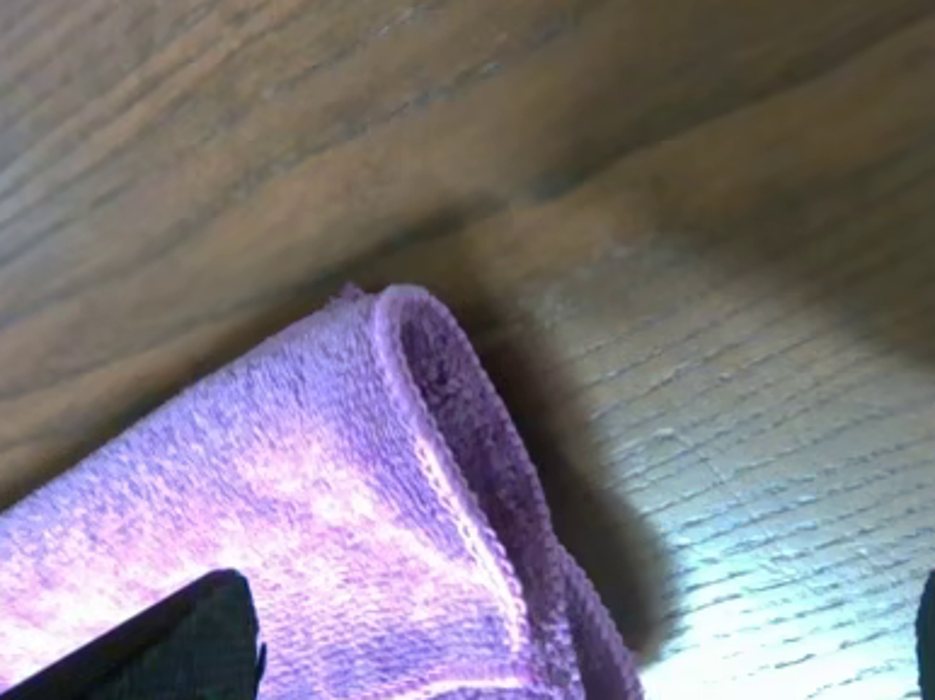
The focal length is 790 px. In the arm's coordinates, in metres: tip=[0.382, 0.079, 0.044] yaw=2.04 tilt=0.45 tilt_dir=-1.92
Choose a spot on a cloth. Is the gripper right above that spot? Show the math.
Cloth: at (328, 473)
Going straight down, the gripper lands at: (668, 499)
Error right in the image: about -0.052 m
Error up in the image: about 0.007 m
Image right, in the arm's axes = (cos(yaw), sin(yaw)) = (cos(2.04), sin(2.04)) = (-0.452, 0.892)
Image up, in the arm's axes = (-sin(yaw), cos(yaw)) = (-0.892, -0.452)
Move = error right * image right + error up * image up = -0.052 * (-0.452, 0.892) + 0.007 * (-0.892, -0.452) = (0.017, -0.050) m
Target = tip + move = (0.382, 0.079) + (0.017, -0.050) = (0.399, 0.029) m
Distance to move = sqrt(0.017^2 + (-0.050)^2) = 0.053 m
Lined up (within 0.02 m)? 0.053 >= 0.02, so no
